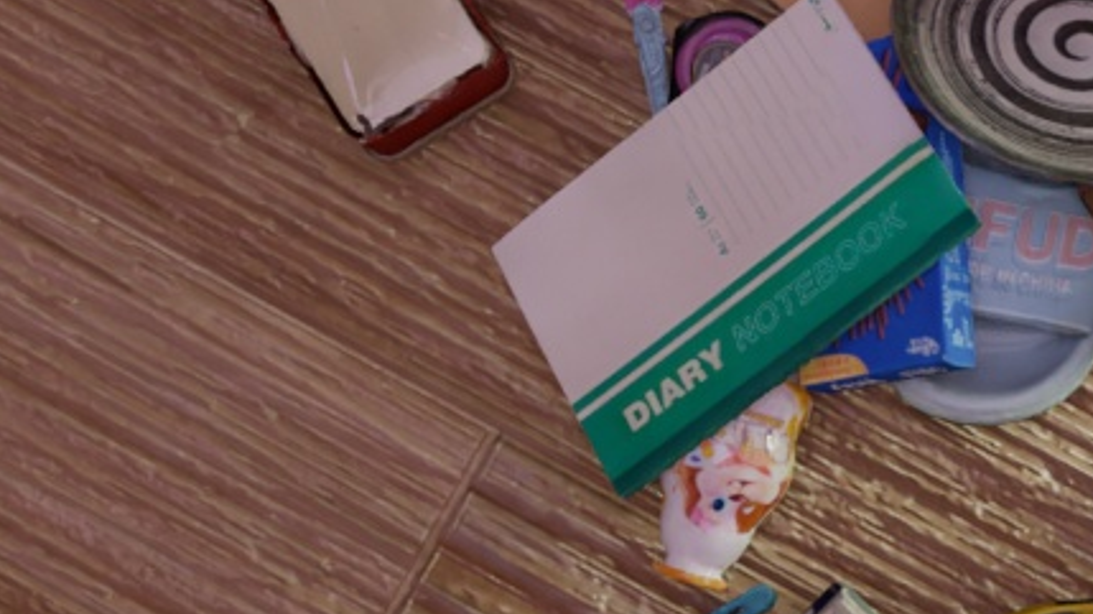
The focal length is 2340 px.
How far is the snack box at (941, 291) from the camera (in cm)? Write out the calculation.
Edge pixels: (892, 41), (815, 389)
Real size ≈ 16.4 cm
Apparent size = √((892 − 815)² + (389 − 41)²) = 356 px
Depth = focal length × real size ÷ apparent size = 2340 × 16.4 ÷ 356 = 107.8 cm
